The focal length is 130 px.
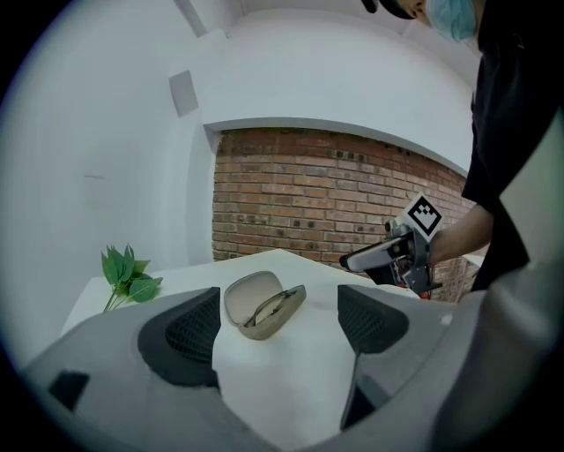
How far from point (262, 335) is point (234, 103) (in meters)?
0.89

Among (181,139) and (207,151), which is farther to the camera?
(207,151)

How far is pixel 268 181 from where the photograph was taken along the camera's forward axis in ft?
2.31

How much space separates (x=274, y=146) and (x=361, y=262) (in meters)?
0.72

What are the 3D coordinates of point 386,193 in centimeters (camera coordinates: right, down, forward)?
(61.8, -17.9, 66.2)

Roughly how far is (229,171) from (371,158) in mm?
836

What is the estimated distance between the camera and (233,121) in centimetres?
55.7

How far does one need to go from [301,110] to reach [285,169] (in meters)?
0.31

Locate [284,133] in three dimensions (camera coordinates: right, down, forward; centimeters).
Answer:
(1.2, -51.5, 67.5)

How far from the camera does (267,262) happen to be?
0.53 metres

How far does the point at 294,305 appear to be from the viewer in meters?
0.23

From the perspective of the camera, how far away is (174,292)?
10.17 inches

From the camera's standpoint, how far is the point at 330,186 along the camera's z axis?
2.245ft

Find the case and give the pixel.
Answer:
[263,305]

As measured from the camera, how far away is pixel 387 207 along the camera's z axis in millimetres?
667

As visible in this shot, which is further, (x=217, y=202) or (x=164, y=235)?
(x=217, y=202)

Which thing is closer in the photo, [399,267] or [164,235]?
[399,267]

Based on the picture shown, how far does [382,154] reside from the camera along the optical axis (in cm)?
64.2
